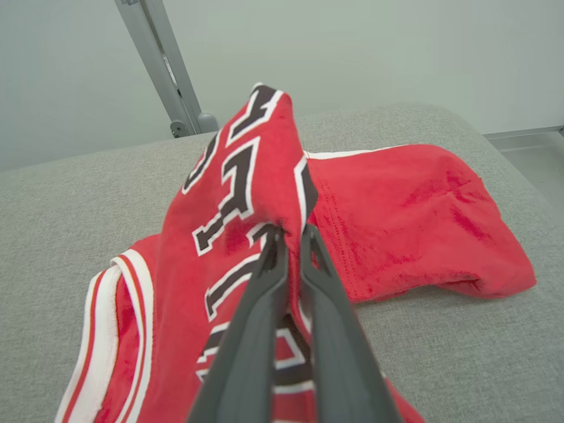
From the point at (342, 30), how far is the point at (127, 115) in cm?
48.6
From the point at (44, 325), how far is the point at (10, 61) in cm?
57.8
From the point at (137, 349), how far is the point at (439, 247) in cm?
21.4
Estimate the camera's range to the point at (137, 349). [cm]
18.3
